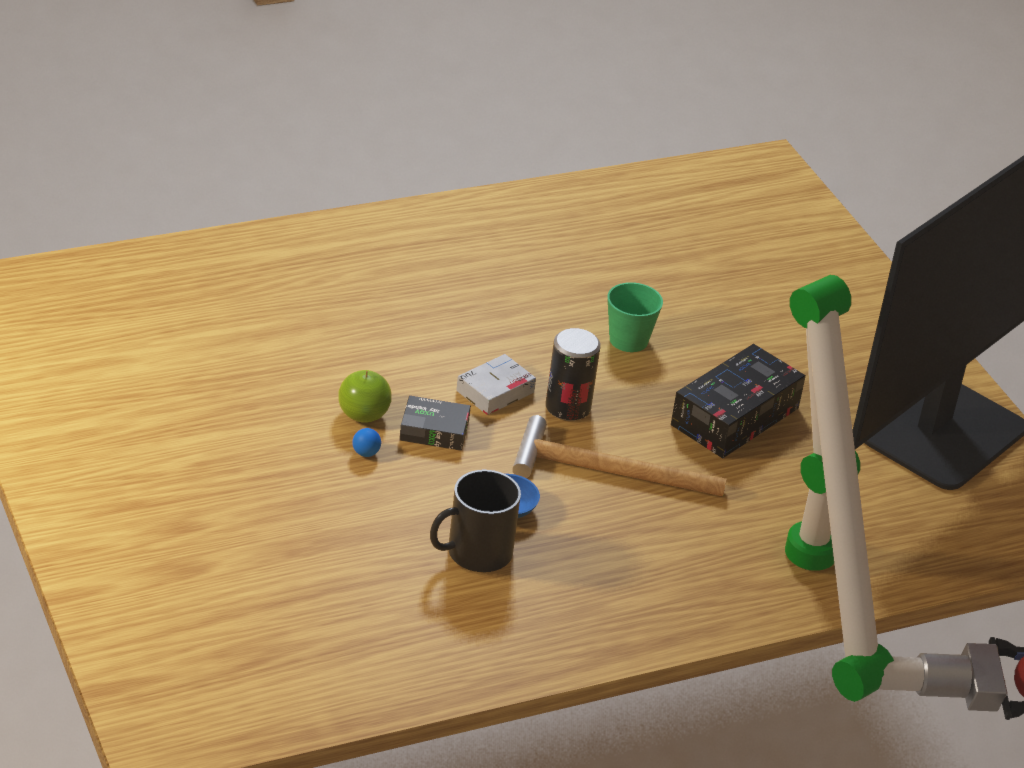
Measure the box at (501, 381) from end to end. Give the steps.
True size ≈ 9.7 cm
Edges: (466, 398), (525, 370)
Size in pixels = √((525 − 466)² + (398 − 370)²) = 65 px
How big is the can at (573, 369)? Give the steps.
True size ≈ 13.3 cm
Edges: (566, 420), (579, 329)
Size in pixels = √((579 − 566)² + (420 − 329)²) = 92 px
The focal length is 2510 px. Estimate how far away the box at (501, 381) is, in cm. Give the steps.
Distance from the camera = focal length × true size ÷ size in pixels = 2510 × 9.7 ÷ 65 = 374.6 cm
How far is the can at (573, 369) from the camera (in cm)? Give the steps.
Distance from the camera = focal length × true size ÷ size in pixels = 2510 × 13.3 ÷ 92 = 362.9 cm
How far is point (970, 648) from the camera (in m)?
3.12
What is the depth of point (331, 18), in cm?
610.0
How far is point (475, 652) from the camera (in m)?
3.19
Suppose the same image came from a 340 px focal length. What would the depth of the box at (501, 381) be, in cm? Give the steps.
Distance from the camera = focal length × true size ÷ size in pixels = 340 × 9.7 ÷ 65 = 50.7 cm
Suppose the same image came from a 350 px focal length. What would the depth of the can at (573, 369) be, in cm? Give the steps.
Distance from the camera = focal length × true size ÷ size in pixels = 350 × 13.3 ÷ 92 = 50.6 cm
